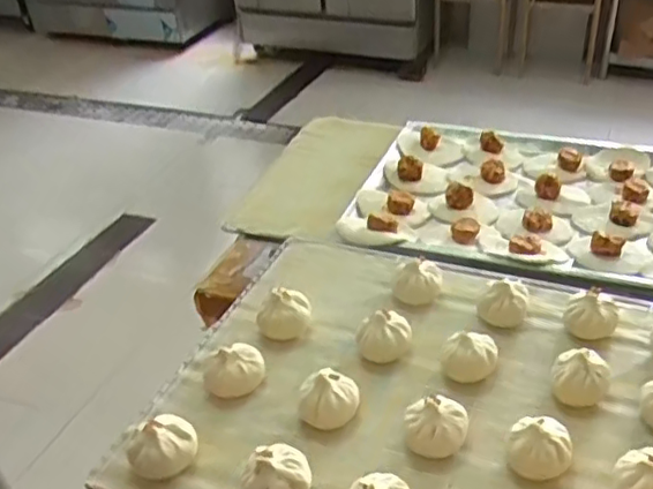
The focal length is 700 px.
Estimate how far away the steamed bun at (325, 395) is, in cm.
63.8
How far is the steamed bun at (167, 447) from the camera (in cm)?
59.7
